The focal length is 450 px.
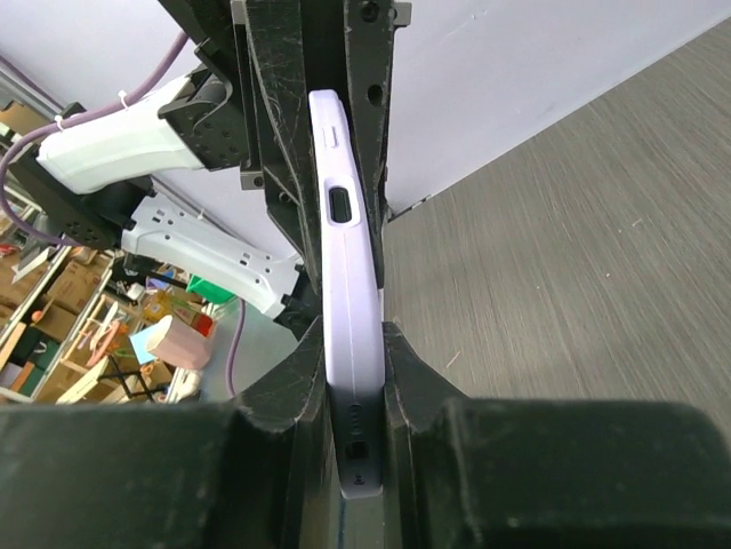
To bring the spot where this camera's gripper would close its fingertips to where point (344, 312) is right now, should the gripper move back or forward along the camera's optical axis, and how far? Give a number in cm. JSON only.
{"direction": "back", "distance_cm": 5.8}

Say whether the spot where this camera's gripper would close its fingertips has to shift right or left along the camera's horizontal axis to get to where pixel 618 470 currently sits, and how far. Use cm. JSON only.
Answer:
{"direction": "right", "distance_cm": 2.0}

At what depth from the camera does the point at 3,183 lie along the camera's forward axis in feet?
1.360

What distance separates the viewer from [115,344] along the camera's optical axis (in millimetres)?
2945

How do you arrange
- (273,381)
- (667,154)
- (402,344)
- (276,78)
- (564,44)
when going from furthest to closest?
(564,44), (667,154), (276,78), (402,344), (273,381)

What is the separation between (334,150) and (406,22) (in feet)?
0.351

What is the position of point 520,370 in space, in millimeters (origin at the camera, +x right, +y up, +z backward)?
(156, -98, -456)

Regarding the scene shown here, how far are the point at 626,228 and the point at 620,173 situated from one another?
0.279 feet

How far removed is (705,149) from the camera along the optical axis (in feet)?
1.511

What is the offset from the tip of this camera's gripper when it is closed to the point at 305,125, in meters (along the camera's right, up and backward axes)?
(-0.022, 0.078, -0.033)

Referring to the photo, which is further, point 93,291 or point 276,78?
point 93,291

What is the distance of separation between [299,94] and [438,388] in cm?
14.2

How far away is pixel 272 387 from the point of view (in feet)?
0.283

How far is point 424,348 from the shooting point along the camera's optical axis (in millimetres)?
558

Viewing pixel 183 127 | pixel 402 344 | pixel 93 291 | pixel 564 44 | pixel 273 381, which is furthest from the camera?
pixel 93 291

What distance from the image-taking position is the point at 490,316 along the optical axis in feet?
1.706

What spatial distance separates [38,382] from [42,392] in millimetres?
300

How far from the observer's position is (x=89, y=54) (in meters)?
0.667

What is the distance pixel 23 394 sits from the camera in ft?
10.269

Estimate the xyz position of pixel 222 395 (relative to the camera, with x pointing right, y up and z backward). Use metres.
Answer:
(-0.263, -0.219, -0.808)

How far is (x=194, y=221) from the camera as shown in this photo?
511 millimetres

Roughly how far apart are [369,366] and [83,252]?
4.554 meters

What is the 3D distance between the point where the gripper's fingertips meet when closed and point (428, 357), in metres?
0.413

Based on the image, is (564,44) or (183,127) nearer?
(183,127)

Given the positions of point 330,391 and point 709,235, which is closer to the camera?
point 330,391

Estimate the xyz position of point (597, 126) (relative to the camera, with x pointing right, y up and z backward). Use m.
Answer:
(0.304, 0.194, -0.584)

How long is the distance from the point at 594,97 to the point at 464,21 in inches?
8.48
